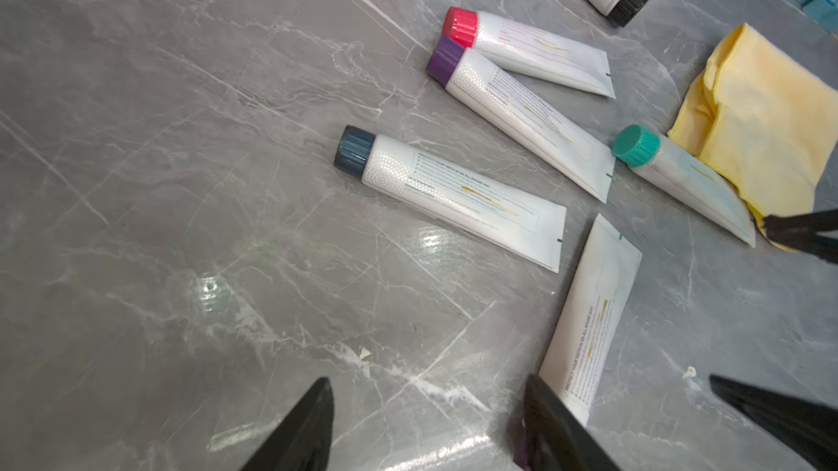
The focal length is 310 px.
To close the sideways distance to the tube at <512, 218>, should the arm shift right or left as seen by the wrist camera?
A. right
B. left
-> A
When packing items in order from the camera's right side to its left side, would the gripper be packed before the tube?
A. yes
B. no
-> B
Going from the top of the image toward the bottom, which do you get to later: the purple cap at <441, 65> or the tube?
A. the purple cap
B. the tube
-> B
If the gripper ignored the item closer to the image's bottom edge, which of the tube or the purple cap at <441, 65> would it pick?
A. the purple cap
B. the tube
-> A
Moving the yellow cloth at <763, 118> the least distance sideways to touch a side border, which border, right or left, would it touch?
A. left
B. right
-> B
